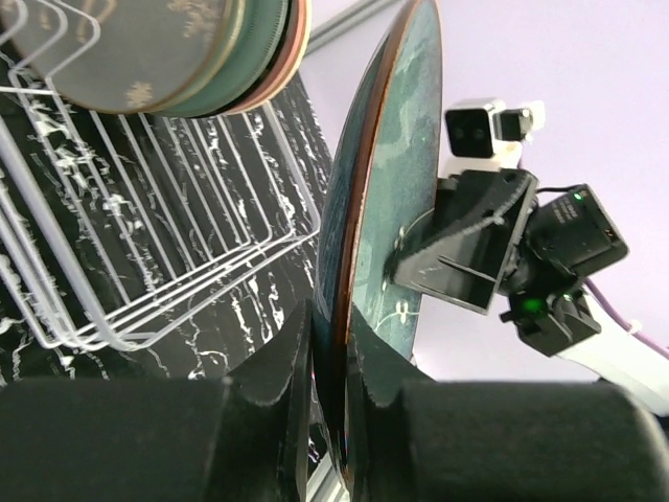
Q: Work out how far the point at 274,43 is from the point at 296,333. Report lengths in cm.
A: 34.0 cm.
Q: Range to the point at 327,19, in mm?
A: 853 mm.
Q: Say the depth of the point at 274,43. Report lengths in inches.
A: 14.4 in.
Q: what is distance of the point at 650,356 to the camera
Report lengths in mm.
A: 418 mm.
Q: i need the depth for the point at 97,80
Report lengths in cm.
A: 33.4 cm.
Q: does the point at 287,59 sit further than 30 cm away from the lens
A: Yes.
